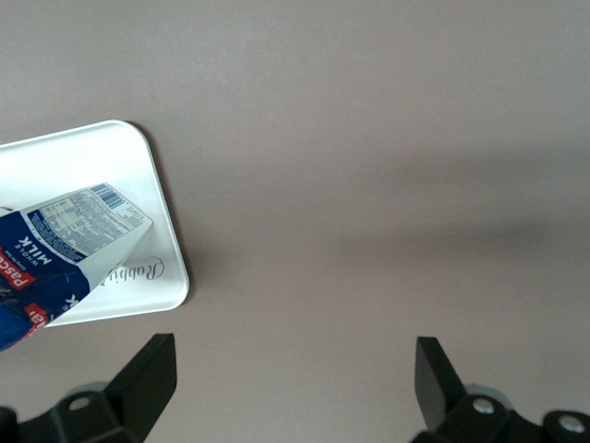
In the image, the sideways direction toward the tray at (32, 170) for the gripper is left.
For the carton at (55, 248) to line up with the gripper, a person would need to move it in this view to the right.
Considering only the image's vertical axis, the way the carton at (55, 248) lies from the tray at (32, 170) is down.
